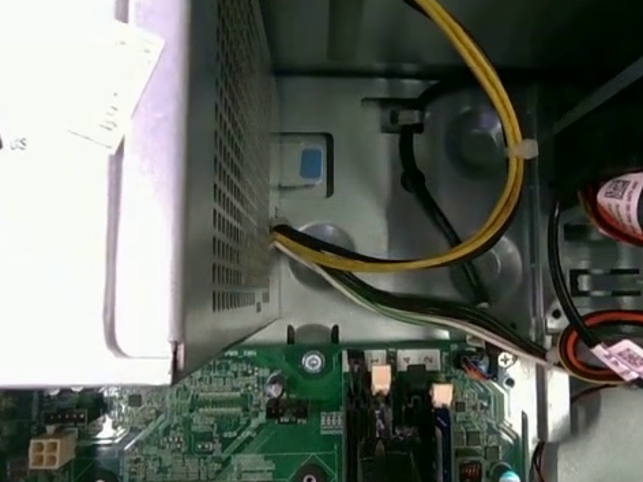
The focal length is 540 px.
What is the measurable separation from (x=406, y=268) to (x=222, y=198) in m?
0.091

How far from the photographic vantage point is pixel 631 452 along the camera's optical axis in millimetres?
214

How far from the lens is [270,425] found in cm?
19.9

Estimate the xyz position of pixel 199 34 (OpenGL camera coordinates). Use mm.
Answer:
(-16, 27, -72)

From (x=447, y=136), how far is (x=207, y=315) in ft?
0.551

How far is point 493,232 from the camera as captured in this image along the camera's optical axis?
0.156 m

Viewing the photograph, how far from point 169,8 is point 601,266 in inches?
7.81

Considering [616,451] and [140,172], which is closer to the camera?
[140,172]

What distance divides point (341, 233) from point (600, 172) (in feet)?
0.321

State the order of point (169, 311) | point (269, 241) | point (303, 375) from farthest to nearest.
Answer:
point (303, 375)
point (269, 241)
point (169, 311)

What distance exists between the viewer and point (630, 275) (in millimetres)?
209

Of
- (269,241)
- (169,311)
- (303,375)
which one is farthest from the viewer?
(303,375)

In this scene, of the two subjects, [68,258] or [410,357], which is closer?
[68,258]

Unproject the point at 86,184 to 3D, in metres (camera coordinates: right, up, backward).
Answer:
(-0.027, 0.006, -0.063)

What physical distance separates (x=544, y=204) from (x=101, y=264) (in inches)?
7.48

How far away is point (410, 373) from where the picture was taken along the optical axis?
18.8cm

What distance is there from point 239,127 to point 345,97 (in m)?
0.121

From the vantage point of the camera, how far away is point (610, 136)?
166 millimetres

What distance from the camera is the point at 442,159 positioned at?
22.0 centimetres

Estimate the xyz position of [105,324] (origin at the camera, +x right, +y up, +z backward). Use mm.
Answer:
(-24, -9, -62)

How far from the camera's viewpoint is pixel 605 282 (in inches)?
8.21

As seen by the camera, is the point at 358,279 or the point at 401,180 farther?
the point at 401,180

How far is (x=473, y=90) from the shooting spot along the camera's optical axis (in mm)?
222
